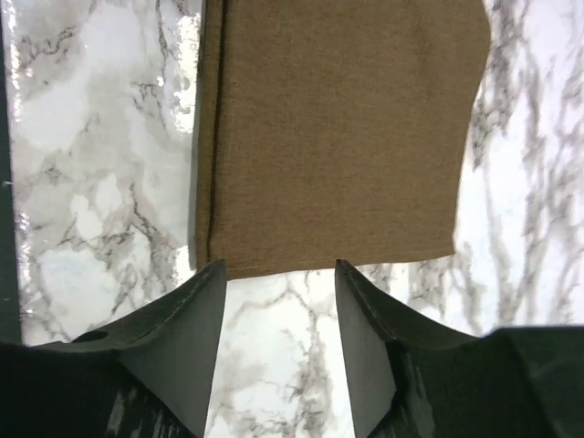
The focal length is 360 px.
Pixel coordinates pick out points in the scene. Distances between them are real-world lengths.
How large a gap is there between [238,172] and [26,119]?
4.75 inches

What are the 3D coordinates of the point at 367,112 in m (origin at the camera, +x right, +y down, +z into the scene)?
(0.058, -0.086, 0.284)

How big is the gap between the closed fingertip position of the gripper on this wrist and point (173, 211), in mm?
117

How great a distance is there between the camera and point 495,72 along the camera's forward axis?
1.158 ft

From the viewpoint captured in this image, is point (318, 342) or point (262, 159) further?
point (318, 342)

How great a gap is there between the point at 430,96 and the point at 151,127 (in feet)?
0.742

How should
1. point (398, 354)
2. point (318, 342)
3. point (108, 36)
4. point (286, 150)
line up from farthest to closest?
point (318, 342) > point (286, 150) > point (108, 36) > point (398, 354)

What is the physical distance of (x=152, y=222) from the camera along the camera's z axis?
232 millimetres

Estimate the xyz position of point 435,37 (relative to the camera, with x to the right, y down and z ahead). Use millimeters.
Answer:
(115, -149, 288)

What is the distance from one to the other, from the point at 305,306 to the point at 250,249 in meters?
0.077

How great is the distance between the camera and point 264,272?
0.258 m

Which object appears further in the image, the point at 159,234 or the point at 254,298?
the point at 254,298

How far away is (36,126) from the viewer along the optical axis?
19.7cm

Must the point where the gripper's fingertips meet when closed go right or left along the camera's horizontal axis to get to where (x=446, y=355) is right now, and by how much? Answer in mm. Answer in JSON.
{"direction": "right", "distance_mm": 24}

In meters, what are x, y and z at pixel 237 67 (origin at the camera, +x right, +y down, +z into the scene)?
(-0.036, -0.098, 0.227)

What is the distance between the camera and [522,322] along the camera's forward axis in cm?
44.3

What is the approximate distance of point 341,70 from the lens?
26.7cm

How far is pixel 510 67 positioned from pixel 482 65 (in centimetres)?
7.8

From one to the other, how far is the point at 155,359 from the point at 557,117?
495mm

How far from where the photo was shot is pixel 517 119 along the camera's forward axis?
37.9 centimetres

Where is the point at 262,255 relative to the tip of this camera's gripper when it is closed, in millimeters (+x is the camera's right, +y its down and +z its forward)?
(-17, 5, 107)

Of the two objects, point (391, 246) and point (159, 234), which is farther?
point (391, 246)

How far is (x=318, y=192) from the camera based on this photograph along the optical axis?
0.275 meters

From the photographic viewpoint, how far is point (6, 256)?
20.0 centimetres

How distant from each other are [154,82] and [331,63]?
12.6cm

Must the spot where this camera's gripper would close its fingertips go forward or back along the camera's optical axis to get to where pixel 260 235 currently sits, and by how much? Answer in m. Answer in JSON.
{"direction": "forward", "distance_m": 0.105}

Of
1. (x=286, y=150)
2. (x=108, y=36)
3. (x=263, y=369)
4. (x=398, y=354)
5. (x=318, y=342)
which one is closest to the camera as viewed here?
(x=398, y=354)
